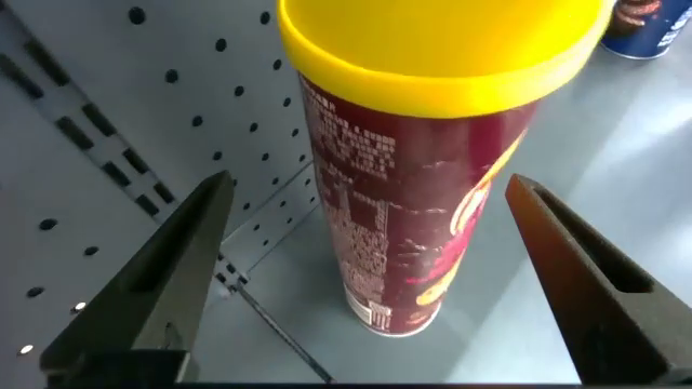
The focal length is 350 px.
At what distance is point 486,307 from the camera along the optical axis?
0.240 metres

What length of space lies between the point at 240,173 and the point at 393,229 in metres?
0.126

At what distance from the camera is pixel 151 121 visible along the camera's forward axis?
15.8cm

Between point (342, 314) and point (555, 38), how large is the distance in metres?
0.211

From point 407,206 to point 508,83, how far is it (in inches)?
1.90

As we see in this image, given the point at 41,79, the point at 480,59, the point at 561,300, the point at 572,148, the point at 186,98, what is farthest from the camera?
the point at 572,148

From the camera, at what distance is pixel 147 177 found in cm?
17.2

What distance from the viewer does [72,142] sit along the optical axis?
0.138 metres

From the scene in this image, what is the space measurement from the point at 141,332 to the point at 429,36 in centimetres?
8.3

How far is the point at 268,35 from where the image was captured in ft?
0.591

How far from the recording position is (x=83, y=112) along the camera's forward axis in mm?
136

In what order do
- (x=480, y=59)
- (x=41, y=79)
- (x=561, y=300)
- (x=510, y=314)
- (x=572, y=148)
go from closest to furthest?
(x=480, y=59) → (x=561, y=300) → (x=41, y=79) → (x=510, y=314) → (x=572, y=148)

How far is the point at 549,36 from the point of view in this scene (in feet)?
0.238

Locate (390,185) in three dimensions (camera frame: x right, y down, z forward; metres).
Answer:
(0.013, -0.005, 0.102)

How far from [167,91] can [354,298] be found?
14.1 cm

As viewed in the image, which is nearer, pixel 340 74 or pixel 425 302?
pixel 340 74

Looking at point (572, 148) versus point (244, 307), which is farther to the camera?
point (572, 148)

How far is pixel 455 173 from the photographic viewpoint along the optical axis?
0.097m

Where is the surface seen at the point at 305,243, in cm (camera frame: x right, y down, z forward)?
(-3.1, 3.2, 27.8)

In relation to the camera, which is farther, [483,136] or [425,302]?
[425,302]

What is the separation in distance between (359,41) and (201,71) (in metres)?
0.114

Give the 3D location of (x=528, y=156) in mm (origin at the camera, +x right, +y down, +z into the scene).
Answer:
(159, -40, 308)

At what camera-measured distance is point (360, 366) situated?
22.7cm
